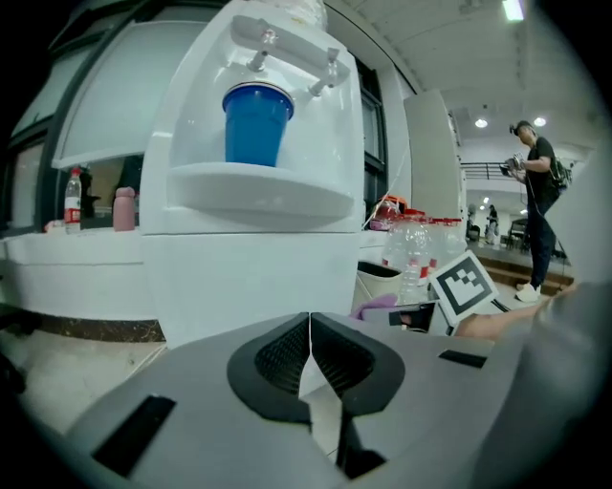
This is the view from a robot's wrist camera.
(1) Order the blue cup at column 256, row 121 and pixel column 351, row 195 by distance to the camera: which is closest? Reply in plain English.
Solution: Checking the blue cup at column 256, row 121 against pixel column 351, row 195, the one with less depth is the blue cup at column 256, row 121.
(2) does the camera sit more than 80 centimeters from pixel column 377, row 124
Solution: Yes
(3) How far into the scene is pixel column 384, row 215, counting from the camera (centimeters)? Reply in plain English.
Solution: Pixel column 384, row 215 has a depth from the camera of 106.6 centimeters.
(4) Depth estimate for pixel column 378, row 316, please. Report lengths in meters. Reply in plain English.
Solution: Pixel column 378, row 316 has a depth from the camera of 0.191 meters.
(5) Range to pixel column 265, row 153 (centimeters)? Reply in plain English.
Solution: From the lens, pixel column 265, row 153 is about 11.1 centimeters away.
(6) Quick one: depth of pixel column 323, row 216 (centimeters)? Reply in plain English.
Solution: From the lens, pixel column 323, row 216 is about 18.5 centimeters away.
